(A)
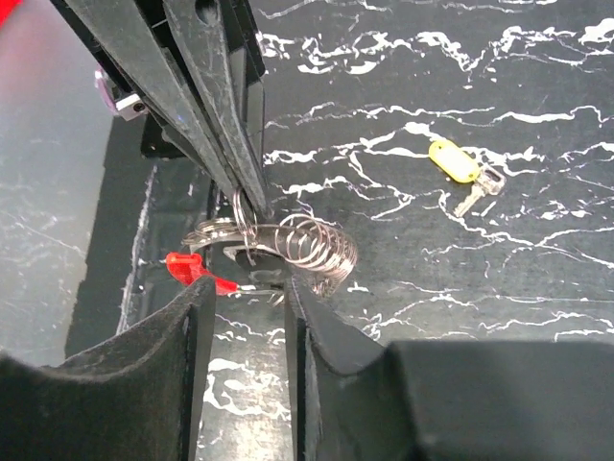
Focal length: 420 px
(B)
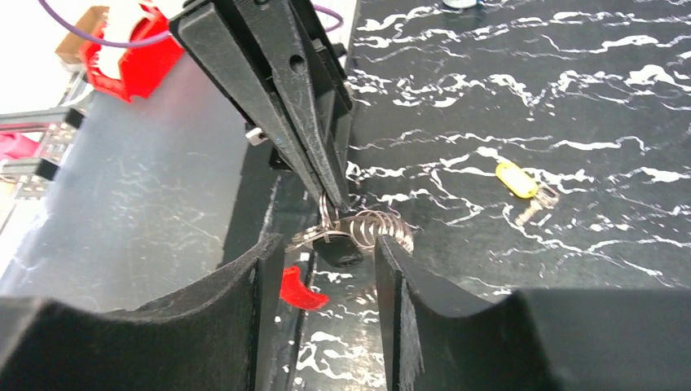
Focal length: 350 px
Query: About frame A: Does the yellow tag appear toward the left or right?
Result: right
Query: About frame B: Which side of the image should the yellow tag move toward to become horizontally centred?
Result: left
